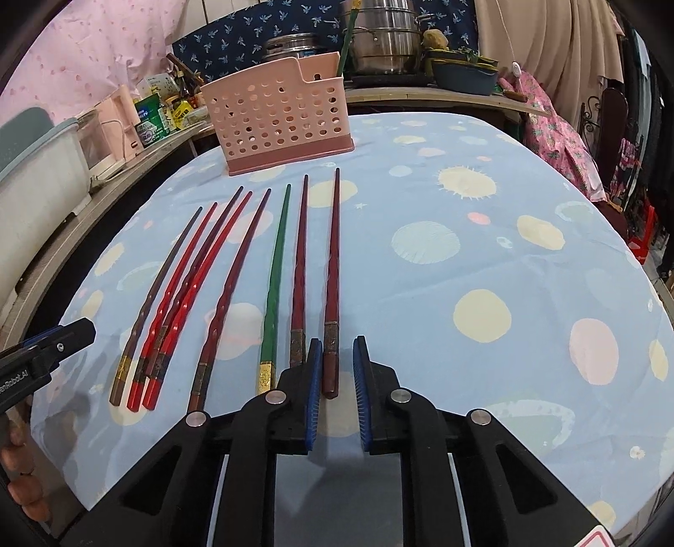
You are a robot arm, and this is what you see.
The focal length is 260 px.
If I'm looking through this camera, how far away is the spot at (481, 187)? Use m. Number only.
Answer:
0.215
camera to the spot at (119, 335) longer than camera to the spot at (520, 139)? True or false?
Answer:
false
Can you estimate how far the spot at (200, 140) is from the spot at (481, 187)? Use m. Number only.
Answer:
0.759
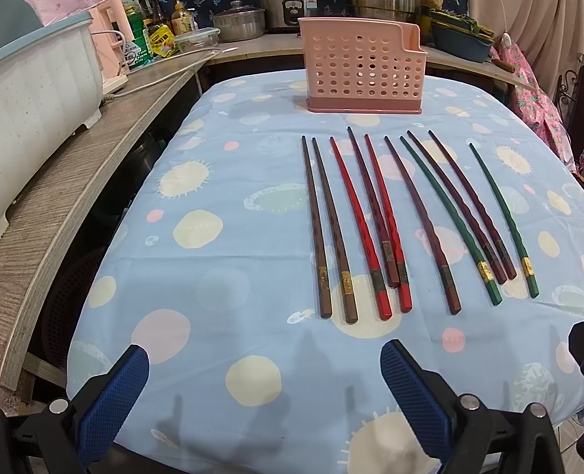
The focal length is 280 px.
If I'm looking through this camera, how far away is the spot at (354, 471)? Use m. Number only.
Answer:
0.121
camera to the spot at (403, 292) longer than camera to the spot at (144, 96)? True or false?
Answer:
false
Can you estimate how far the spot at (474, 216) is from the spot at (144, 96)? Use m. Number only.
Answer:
0.496
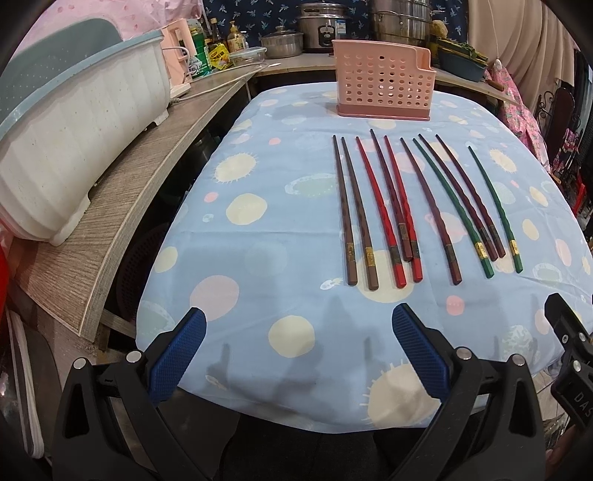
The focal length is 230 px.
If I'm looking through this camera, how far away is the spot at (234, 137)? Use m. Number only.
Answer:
0.365
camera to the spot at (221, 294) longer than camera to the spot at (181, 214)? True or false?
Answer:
false
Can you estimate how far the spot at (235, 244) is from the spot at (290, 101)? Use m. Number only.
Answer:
0.383
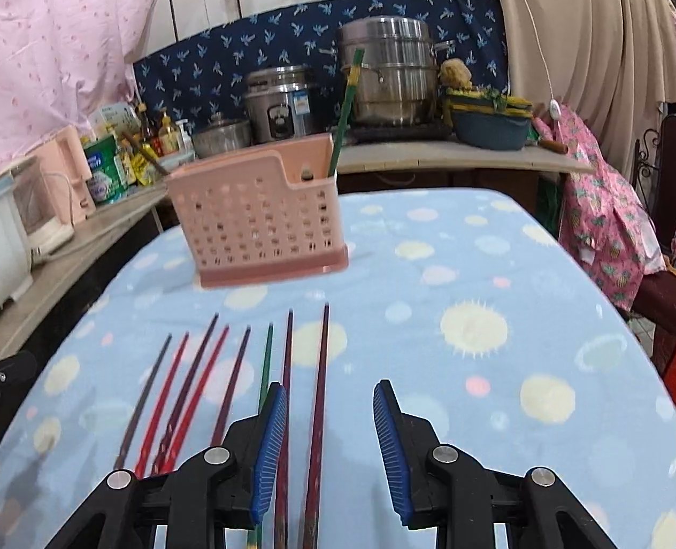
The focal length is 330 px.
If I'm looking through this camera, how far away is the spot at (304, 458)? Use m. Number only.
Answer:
0.191
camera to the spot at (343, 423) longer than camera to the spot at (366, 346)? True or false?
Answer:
false
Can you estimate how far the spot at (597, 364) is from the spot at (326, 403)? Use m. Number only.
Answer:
0.229
